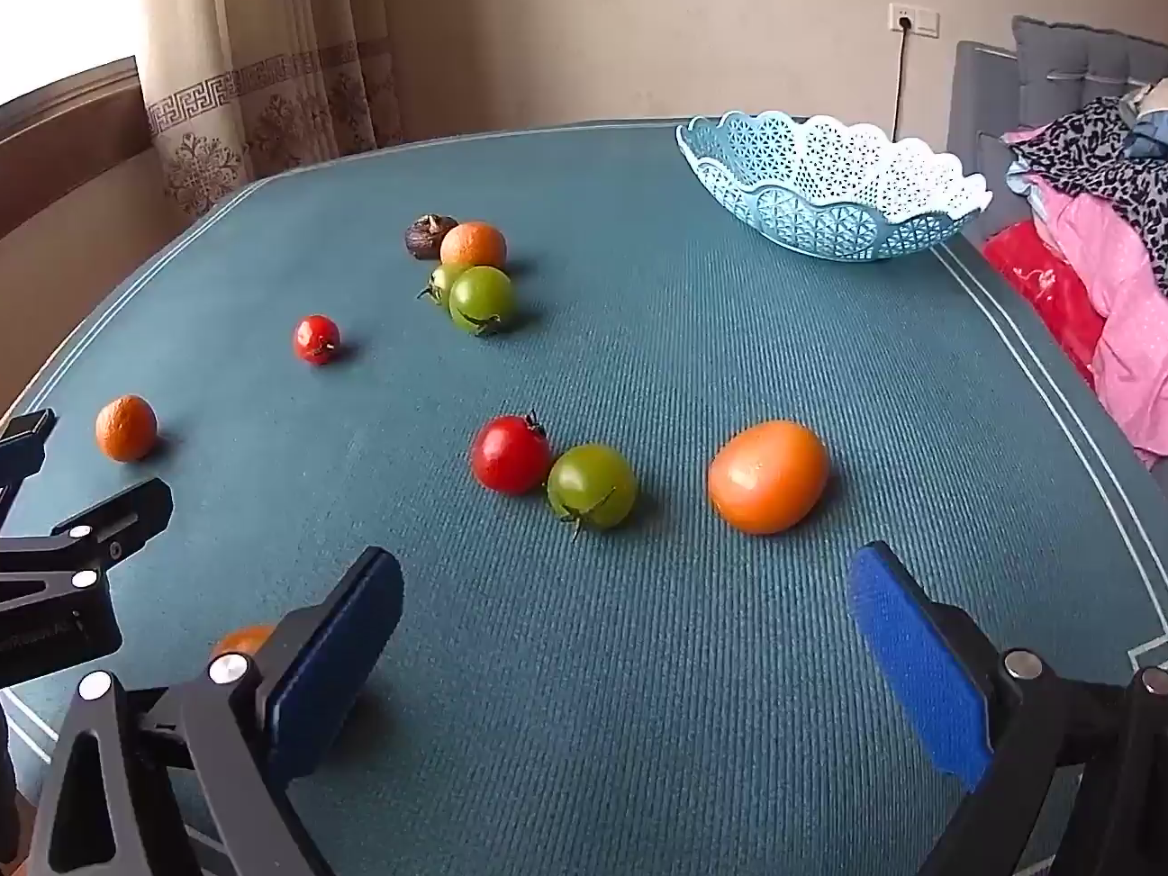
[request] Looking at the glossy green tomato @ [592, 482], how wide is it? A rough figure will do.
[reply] 1 inch
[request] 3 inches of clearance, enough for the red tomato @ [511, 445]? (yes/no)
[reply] Yes
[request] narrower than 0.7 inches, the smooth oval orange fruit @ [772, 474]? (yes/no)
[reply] No
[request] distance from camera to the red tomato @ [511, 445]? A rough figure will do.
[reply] 8 inches
